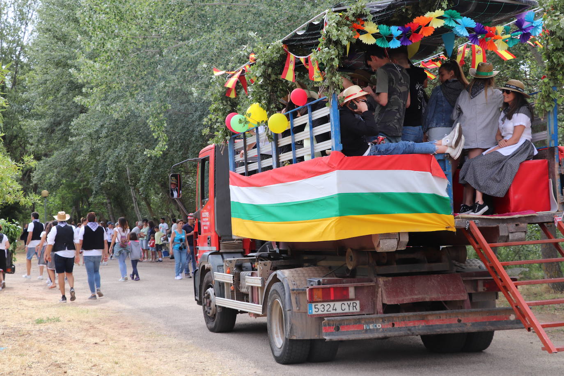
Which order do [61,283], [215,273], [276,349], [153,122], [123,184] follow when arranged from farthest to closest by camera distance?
[123,184]
[153,122]
[61,283]
[215,273]
[276,349]

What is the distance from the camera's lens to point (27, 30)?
40.9 m

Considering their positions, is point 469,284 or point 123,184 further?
point 123,184

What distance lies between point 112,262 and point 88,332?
19737mm

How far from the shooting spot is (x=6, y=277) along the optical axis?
20.5 meters

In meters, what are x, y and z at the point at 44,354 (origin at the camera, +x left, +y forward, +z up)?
(2.87, 7.50, -2.00)

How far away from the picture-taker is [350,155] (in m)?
6.50

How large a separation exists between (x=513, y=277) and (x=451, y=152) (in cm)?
147

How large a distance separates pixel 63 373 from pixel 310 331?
264 centimetres

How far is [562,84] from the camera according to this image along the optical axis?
6.45 m

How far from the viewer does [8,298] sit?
1397 cm

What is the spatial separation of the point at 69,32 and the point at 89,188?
16.5m

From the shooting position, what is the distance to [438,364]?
22.4 ft

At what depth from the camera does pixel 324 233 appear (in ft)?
19.9

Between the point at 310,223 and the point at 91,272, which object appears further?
the point at 91,272

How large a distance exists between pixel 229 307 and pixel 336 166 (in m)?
3.48

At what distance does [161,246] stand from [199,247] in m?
18.6

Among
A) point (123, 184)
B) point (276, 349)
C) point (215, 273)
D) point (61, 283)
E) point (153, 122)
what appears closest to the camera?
point (276, 349)

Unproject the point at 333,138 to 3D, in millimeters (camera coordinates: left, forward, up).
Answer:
(-506, 6066, 478)

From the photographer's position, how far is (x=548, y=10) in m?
6.36

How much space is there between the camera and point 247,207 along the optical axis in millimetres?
8109

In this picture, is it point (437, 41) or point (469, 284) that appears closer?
point (469, 284)

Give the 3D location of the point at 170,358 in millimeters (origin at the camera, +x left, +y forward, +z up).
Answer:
(1336, 7492, -2053)
